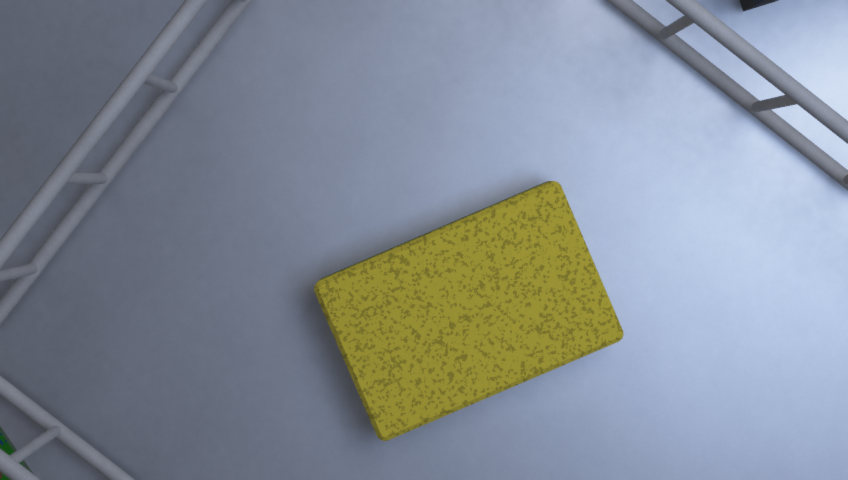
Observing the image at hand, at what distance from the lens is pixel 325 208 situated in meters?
0.712

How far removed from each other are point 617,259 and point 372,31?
5.68 inches

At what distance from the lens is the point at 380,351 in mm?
690

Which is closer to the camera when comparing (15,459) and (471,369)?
(15,459)

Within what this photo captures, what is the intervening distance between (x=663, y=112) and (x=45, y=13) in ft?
0.883

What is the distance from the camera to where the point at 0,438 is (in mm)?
1600

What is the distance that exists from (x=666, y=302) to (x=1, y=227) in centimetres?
28.9

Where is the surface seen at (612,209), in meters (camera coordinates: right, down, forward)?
(0.081, -0.013, 0.713)

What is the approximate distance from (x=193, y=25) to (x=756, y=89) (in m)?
0.244

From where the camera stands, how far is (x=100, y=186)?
70.4 cm

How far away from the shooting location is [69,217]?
2.311ft

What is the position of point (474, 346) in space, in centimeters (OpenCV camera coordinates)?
(2.1, 4.4, 69.0)

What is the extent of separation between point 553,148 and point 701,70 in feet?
0.233

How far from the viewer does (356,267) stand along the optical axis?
69.0cm

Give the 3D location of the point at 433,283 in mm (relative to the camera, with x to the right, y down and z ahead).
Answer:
(4, 18, 689)

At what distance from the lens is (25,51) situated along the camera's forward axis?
710 mm

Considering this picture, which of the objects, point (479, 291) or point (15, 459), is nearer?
point (15, 459)

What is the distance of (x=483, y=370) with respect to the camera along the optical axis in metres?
0.690

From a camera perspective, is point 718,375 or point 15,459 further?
point 718,375

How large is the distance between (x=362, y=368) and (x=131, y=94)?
155 mm

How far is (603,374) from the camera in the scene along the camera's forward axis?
71.5 centimetres
